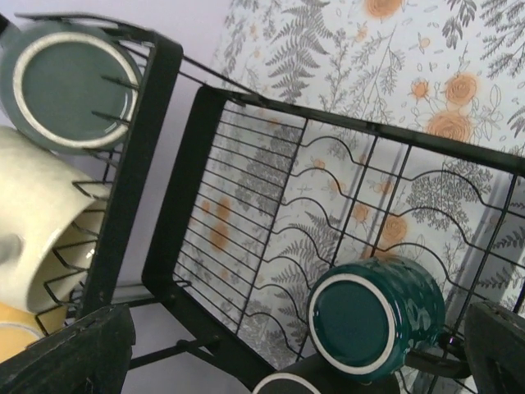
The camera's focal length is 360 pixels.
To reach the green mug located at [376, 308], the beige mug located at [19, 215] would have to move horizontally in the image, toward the right.
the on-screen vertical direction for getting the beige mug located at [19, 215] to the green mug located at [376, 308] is down
